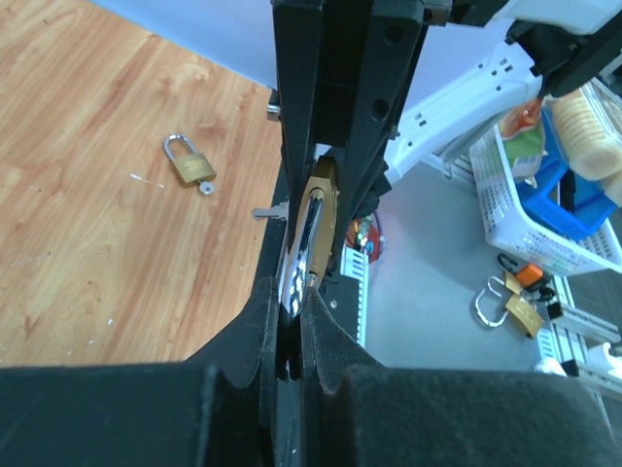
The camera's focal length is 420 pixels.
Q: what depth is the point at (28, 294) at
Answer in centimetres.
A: That's 39 centimetres.
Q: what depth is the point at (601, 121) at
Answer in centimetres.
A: That's 69 centimetres.
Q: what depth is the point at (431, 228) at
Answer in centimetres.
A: That's 74 centimetres.
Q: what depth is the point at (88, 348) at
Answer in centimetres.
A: That's 39 centimetres.
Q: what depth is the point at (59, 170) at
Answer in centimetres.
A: That's 47 centimetres.
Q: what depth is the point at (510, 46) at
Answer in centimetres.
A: That's 46 centimetres.
